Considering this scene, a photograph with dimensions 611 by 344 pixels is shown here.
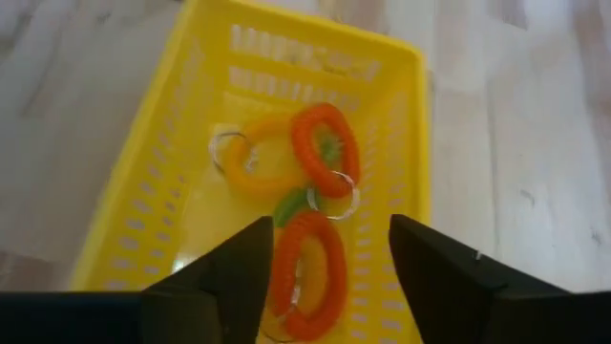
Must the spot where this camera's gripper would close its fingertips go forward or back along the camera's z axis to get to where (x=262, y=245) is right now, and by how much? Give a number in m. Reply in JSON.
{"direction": "back", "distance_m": 0.024}

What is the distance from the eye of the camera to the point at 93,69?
17.4 cm

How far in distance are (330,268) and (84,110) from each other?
0.505ft

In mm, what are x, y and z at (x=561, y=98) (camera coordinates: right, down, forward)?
(207, -62, 248)

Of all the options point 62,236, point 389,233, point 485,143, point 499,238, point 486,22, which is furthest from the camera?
point 486,22

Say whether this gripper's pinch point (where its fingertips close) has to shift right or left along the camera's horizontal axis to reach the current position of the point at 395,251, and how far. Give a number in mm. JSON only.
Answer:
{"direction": "right", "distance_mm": 19}

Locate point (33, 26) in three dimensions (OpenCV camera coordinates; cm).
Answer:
(-15.7, -8.5, 17.5)

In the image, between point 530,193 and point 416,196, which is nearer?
point 416,196

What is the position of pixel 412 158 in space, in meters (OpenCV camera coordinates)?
(0.045, -0.007, 0.133)

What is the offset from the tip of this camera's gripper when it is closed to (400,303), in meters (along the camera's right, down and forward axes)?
(0.025, 0.030, 0.008)

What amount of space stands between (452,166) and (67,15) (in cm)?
25.5

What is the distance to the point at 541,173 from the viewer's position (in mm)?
216

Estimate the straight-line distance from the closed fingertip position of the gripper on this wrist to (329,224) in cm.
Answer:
4.2

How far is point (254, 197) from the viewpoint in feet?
0.528

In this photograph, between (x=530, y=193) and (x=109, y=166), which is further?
(x=530, y=193)

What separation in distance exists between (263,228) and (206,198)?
7.5 cm

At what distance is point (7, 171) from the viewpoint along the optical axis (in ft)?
0.480

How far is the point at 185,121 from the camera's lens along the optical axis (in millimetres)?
141

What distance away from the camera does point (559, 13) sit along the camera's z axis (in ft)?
0.954

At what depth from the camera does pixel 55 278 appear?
13.5cm

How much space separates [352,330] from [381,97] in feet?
0.391

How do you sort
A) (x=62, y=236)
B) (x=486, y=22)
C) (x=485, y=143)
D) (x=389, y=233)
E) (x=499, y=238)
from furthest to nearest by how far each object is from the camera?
1. (x=486, y=22)
2. (x=485, y=143)
3. (x=499, y=238)
4. (x=62, y=236)
5. (x=389, y=233)

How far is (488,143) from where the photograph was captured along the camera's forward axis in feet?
0.706

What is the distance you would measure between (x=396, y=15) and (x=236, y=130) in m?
0.165

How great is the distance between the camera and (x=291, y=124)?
0.508 feet

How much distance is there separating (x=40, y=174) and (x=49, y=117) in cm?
3.2

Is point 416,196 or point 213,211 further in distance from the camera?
point 213,211
